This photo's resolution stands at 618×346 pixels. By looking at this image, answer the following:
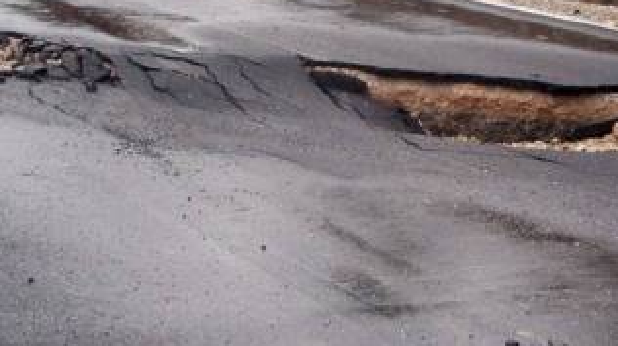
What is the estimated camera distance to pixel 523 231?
4581 mm

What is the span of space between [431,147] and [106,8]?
416 centimetres

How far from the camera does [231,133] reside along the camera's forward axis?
5.95m

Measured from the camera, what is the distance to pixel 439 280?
404 centimetres

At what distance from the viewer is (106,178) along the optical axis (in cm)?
507

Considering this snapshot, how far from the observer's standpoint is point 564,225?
4.65 m

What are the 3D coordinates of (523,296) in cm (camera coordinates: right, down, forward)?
(77, 44, 389)

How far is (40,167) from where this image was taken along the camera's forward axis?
516 cm

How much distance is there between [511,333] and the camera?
3593 millimetres

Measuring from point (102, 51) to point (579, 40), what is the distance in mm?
4028

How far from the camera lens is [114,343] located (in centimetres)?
345

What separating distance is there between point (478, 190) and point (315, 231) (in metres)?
1.00

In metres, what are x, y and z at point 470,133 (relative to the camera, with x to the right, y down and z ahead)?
(1.00, -0.24, 6.67)

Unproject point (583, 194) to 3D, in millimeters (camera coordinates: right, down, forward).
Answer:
(1310, 104, 5101)

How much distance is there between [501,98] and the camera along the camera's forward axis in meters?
7.02

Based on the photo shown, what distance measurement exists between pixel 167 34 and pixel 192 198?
3382 millimetres
